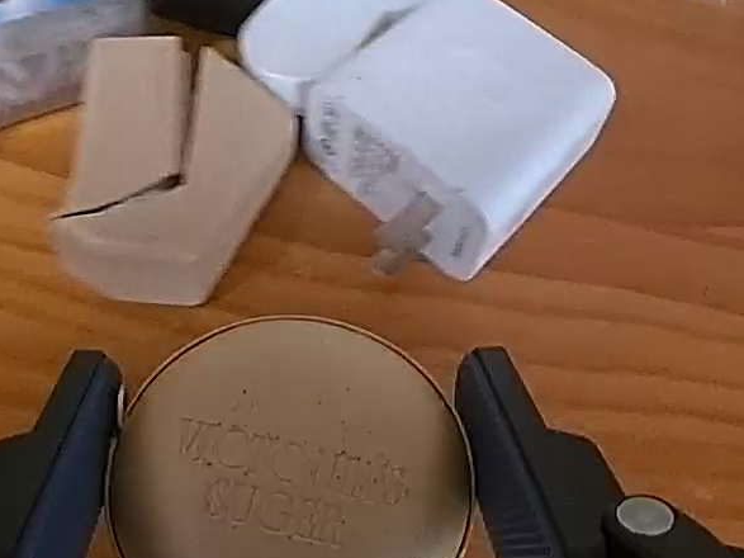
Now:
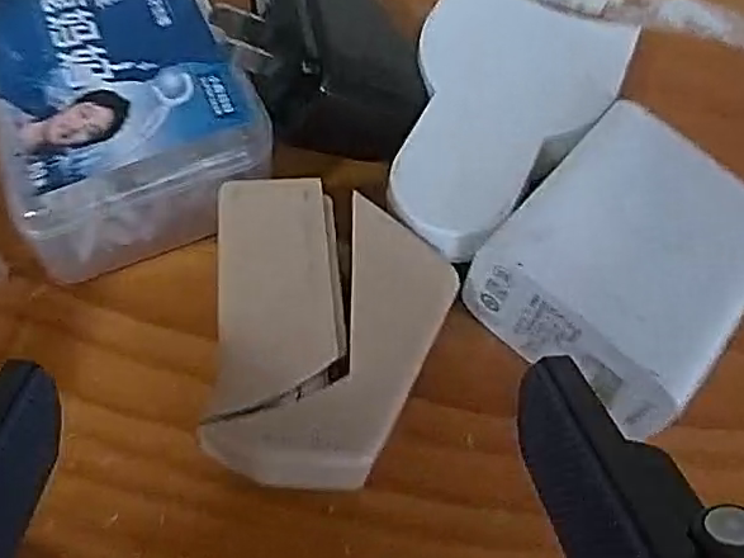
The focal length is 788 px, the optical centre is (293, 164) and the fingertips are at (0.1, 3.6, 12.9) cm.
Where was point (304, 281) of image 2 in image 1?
[154, 112]
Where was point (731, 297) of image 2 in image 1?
[551, 141]
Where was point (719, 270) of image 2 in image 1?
[540, 117]
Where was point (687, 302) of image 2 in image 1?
[506, 140]
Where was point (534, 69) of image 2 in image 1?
out of view
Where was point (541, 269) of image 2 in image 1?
[362, 102]
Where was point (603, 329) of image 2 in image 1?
[421, 156]
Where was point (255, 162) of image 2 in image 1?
[123, 23]
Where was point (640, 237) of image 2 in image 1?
[462, 84]
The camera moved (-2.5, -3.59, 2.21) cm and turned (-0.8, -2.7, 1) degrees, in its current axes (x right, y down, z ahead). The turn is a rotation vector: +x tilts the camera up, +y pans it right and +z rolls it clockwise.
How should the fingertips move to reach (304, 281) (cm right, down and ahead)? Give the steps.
Match in image 1: (154, 112)
Lens distortion: small
Corrected for the turn = (154, 112) rotated by (0.8, 2.7, -1) degrees = (191, 103)
Shift in y = 103 - 281 = -178 px
Pixels from centre = 103 - 164 = -61 px
Depth = (focal length * move down - pixels from centre * move ahead) / shift = (788 * (-3.59) - (-61) * 2.21) / (-178) = (-2828.92 - (-134.81)) / (-178) = -2694.11 / (-178) = 15.1 cm
Right of the camera = (x - centre x) * depth / focal length = (304 - 293) * 15.1 / 788 = 0.2 cm
Down from the camera = (y - centre y) * depth / focal length = (281 - 164) * 15.1 / 788 = 2.2 cm
From the fingertips = (right, down, depth) - fingertips = (0.2, 2.2, 15.1) - (0.1, 3.6, 12.9) = (0.1, -1.4, 2.2) cm
Between the fingers? no
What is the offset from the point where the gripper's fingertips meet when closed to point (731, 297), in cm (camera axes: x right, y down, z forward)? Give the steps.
Match in image 1: (551, 141)
Lens distortion: too large to triangulate
Estimated depth: about 14.0 cm
Right of the camera: about 8.9 cm
Down from the camera: about 2.7 cm
From the fingertips = (right, down, depth) - fingertips = (8.9, 2.7, 14.0) - (0.1, 3.6, 12.9) = (8.8, -0.9, 1.1) cm
Between the fingers? no
